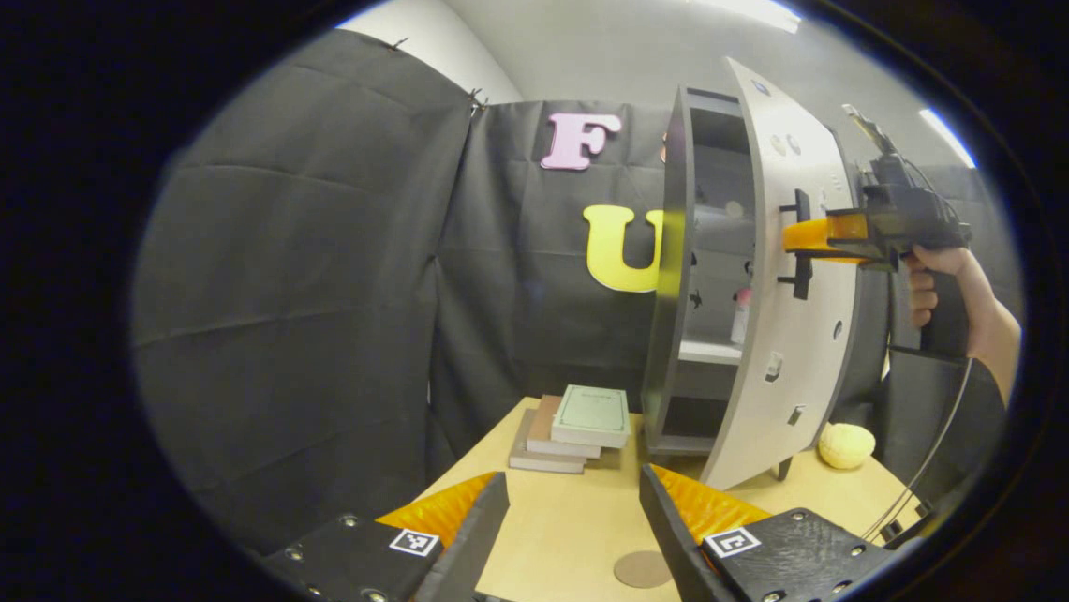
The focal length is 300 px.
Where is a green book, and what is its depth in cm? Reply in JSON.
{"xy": [594, 411], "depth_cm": 70.6}
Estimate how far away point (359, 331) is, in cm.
68.0
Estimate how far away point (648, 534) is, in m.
0.402
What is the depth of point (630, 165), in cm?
90.9
